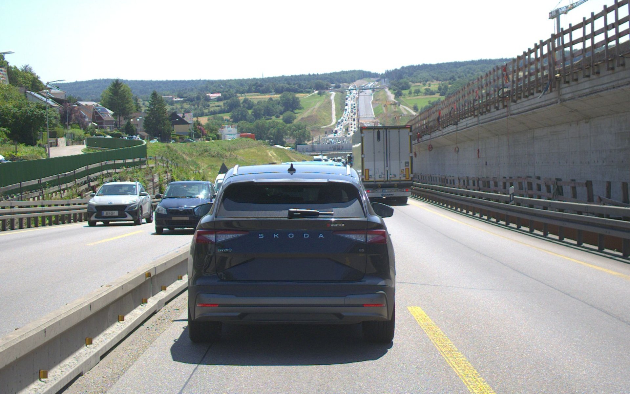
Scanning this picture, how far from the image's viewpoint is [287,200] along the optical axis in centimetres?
904

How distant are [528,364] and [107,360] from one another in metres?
3.41

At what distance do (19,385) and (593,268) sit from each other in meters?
13.5

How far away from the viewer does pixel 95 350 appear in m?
8.91

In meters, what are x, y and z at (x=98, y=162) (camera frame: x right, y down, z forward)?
(-10.21, -1.46, 53.48)

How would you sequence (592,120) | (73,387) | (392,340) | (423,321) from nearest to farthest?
1. (73,387)
2. (392,340)
3. (423,321)
4. (592,120)

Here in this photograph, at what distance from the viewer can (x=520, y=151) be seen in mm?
54817

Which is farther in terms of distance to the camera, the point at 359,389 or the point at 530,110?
the point at 530,110

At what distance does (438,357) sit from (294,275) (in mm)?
1424

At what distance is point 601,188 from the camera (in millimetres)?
32299

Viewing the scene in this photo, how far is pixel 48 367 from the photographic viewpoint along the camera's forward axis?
749 centimetres

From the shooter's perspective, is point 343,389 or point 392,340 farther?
point 392,340

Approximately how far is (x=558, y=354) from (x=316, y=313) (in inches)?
88.9

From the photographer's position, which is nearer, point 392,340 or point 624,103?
point 392,340

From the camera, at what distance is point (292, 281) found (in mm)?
8888

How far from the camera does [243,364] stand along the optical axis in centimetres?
904

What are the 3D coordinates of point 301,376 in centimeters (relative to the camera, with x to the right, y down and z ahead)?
(-9, 138, 851)

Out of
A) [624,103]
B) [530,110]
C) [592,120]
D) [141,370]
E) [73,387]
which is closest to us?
[73,387]

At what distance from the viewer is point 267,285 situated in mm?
8890

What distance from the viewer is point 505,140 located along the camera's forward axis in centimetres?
5958

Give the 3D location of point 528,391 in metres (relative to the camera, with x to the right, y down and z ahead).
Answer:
(1.53, 1.40, 7.99)

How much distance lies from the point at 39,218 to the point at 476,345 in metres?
30.0

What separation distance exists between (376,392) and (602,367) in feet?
7.06
